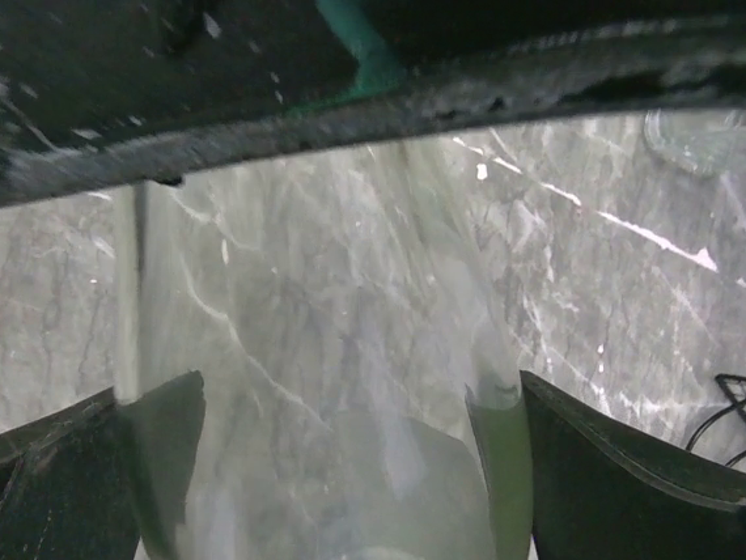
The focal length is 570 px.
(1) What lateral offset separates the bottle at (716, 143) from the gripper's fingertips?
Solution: Close to 18.9cm to the right.
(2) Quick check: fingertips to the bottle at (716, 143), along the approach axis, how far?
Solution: That'd be 17.1cm.
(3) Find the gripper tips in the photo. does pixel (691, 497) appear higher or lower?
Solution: In the photo, pixel (691, 497) appears lower than the gripper tips.
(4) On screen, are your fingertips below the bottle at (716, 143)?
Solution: Yes.
